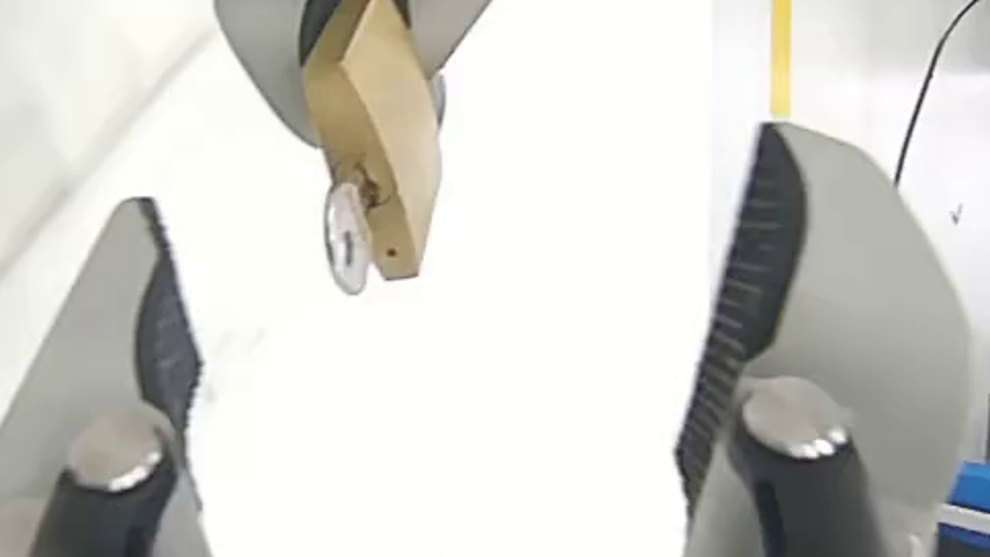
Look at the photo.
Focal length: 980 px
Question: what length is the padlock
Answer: Roughly 44 mm

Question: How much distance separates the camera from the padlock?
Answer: Roughly 172 mm

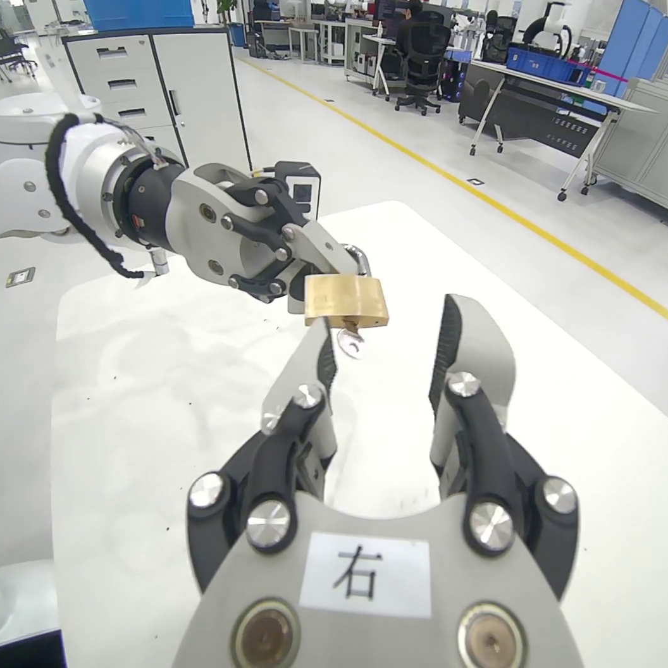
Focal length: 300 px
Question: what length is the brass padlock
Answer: Roughly 48 mm

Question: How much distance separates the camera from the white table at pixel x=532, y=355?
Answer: Roughly 387 mm

